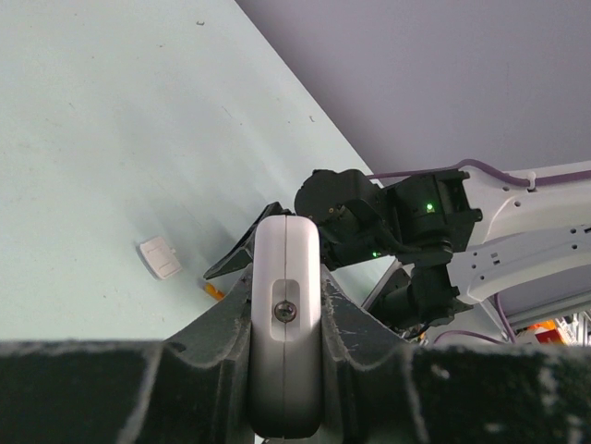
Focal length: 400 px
<question>At what distance from the camera does the spot at pixel (34, 20) appear?</question>
<answer>0.532 m.</answer>
<question>What is the Euclidean distance between the spot at pixel (21, 166) and the spot at pixel (71, 131)?</question>
<answer>0.078 m.</answer>
<question>The spot at pixel (590, 191) and the spot at pixel (421, 100): distance?</question>
<answer>0.475 m.</answer>
<question>Estimate how far from the lens the spot at pixel (410, 304) is.</question>
<answer>0.600 m.</answer>
<question>For this image, determine the depth of the spot at pixel (21, 166).</question>
<answer>0.433 m.</answer>
<question>Ranking the spot at pixel (71, 131) and the spot at pixel (421, 100) by distance from the camera, which comes out farther?</question>
<answer>The spot at pixel (421, 100).</answer>
<question>How much distance separates the camera from the spot at pixel (193, 171)?</question>
<answer>0.570 m.</answer>
